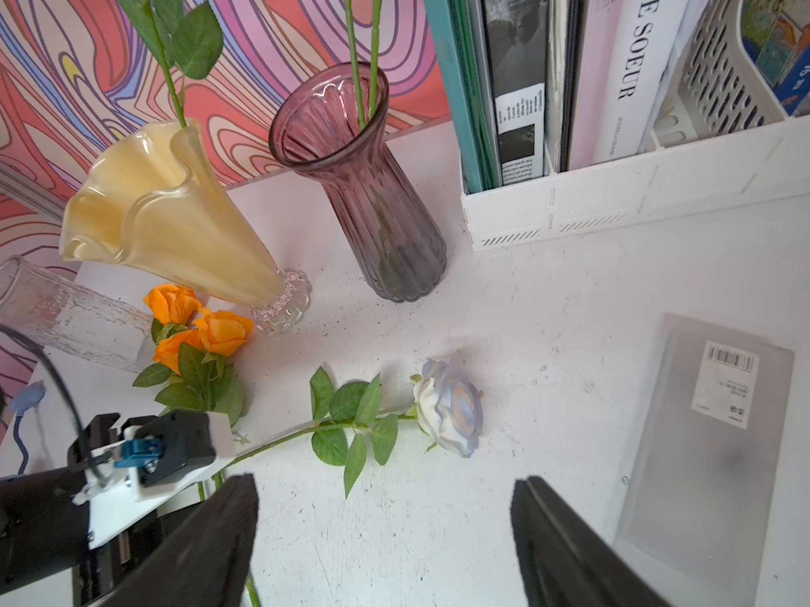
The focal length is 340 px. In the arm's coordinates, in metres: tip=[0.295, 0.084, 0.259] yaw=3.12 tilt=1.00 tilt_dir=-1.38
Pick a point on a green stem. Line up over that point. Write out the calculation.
Green stem: at (358, 89)
Spot straight below the gripper: (482, 501)
Error right in the picture ≈ -0.042 m
Error up in the picture ≈ 0.259 m
Picture right, in the arm's axes = (cos(yaw), sin(yaw)) = (cos(3.12), sin(3.12)) = (-1.000, 0.022)
Picture up, in the arm's axes = (-sin(yaw), cos(yaw)) = (-0.022, -1.000)
Move = error right × picture right + error up × picture up = -0.042 × (-1.000, 0.022) + 0.259 × (-0.022, -1.000) = (0.036, -0.260) m
New position = tip + move = (0.295, 0.084) + (0.036, -0.260) = (0.331, -0.176) m
Distance to move = √(0.036² + (-0.260)²) = 0.262 m
Lined up already (within 0.02 m)? 0.262 ≥ 0.02, so no
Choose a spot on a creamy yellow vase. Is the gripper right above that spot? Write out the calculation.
Creamy yellow vase: at (152, 216)
Spot straight below the gripper: (482, 501)
Error right in the picture ≈ -0.209 m
Error up in the picture ≈ 0.181 m
Picture right, in the arm's axes = (cos(yaw), sin(yaw)) = (cos(3.12), sin(3.12)) = (-1.000, 0.022)
Picture up, in the arm's axes = (-sin(yaw), cos(yaw)) = (-0.022, -1.000)
Move = error right × picture right + error up × picture up = -0.209 × (-1.000, 0.022) + 0.181 × (-0.022, -1.000) = (0.205, -0.186) m
New position = tip + move = (0.295, 0.084) + (0.205, -0.186) = (0.500, -0.102) m
Distance to move = √(0.205² + (-0.186)²) = 0.277 m
Lined up (within 0.02 m)? 0.277 ≥ 0.02, so no
